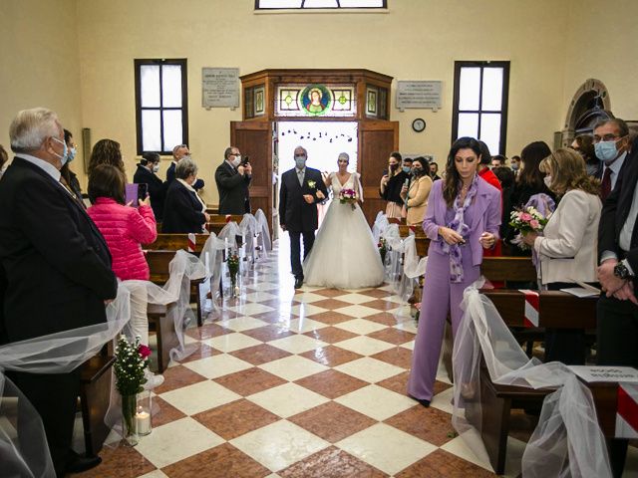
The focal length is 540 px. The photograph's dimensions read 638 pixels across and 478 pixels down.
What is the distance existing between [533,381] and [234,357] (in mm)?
2553

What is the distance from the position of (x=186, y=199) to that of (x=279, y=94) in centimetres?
595

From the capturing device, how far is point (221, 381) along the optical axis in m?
3.76

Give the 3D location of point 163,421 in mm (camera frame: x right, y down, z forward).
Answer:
(-909, 1072, 3152)

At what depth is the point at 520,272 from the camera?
3.83 meters

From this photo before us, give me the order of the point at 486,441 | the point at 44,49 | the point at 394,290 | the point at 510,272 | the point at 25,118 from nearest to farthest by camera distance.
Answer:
the point at 25,118 < the point at 486,441 < the point at 510,272 < the point at 394,290 < the point at 44,49

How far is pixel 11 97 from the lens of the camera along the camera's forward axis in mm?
8641

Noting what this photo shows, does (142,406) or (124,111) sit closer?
(142,406)

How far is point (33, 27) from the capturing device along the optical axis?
30.7 ft

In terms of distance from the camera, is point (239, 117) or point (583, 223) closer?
point (583, 223)

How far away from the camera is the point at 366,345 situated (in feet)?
15.1

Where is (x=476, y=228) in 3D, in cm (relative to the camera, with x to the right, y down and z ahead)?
(95, -6, 324)

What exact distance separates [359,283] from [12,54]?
22.2ft

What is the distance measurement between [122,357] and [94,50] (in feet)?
33.5

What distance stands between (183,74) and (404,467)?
10.3 meters

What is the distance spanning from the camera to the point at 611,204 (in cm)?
241

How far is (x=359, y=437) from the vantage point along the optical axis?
2.98 m

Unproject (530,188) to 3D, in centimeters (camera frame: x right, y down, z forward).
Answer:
(160, -38, 407)

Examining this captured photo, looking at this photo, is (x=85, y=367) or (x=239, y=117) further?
(x=239, y=117)

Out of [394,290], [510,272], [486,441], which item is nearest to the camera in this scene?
[486,441]

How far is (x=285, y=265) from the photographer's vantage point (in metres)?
8.47

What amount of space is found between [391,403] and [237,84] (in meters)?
9.14

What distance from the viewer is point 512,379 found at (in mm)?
2455
